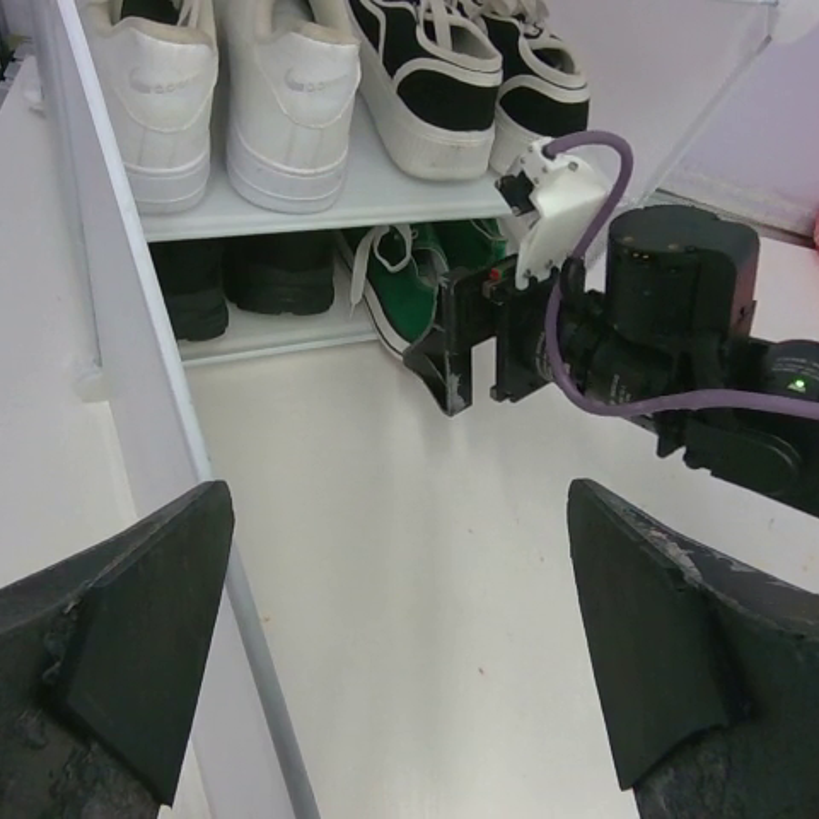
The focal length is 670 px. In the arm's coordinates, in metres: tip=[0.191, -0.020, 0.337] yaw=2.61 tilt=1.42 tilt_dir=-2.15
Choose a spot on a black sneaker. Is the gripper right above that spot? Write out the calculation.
Black sneaker: pixel (432, 69)
Going straight down, the gripper lands at: (258, 694)
Offset right in the image ~ 0.055 m
Offset up in the image ~ 0.350 m
Image right, in the arm's axes = (cos(yaw), sin(yaw)) = (cos(2.61), sin(2.61)) = (-0.862, 0.507)
Image up, in the arm's axes = (-sin(yaw), cos(yaw)) = (-0.507, -0.862)
Move = offset right * image right + offset up * image up = 0.055 * (-0.862, 0.507) + 0.350 * (-0.507, -0.862) = (-0.225, -0.274) m
New position = tip + move = (0.191, -0.020) + (-0.225, -0.274) = (-0.034, -0.294) m
Length of the move = sqrt((-0.225)**2 + (-0.274)**2) = 0.355 m
Lined up (within 0.02 m)? 0.355 >= 0.02, so no
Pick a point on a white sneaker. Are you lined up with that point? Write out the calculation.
White sneaker: pixel (296, 72)
Going straight down, the gripper lands at: (258, 694)
Offset right in the image ~ -0.031 m (measured in the arm's xy plane; from this camera angle, the point appears right of the landing spot)
Offset up in the image ~ 0.267 m
Image right, in the arm's axes = (cos(yaw), sin(yaw)) = (cos(2.61), sin(2.61)) = (-0.862, 0.507)
Image up, in the arm's axes = (-sin(yaw), cos(yaw)) = (-0.507, -0.862)
Move = offset right * image right + offset up * image up = -0.031 * (-0.862, 0.507) + 0.267 * (-0.507, -0.862) = (-0.109, -0.246) m
New position = tip + move = (0.191, -0.020) + (-0.109, -0.246) = (0.082, -0.266) m
Length of the move = sqrt((-0.109)**2 + (-0.246)**2) = 0.269 m
Lined up (within 0.02 m)? 0.269 >= 0.02, so no
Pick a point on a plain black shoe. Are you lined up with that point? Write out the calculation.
Plain black shoe: pixel (188, 265)
Going straight down, the gripper lands at: (258, 694)
Offset right in the image ~ -0.082 m
Offset up in the image ~ 0.259 m
Image right, in the arm's axes = (cos(yaw), sin(yaw)) = (cos(2.61), sin(2.61)) = (-0.862, 0.507)
Image up, in the arm's axes = (-sin(yaw), cos(yaw)) = (-0.507, -0.862)
Move = offset right * image right + offset up * image up = -0.082 * (-0.862, 0.507) + 0.259 * (-0.507, -0.862) = (-0.061, -0.265) m
New position = tip + move = (0.191, -0.020) + (-0.061, -0.265) = (0.130, -0.285) m
Length of the move = sqrt((-0.061)**2 + (-0.265)**2) = 0.272 m
Lined up (within 0.02 m)? 0.272 >= 0.02, so no
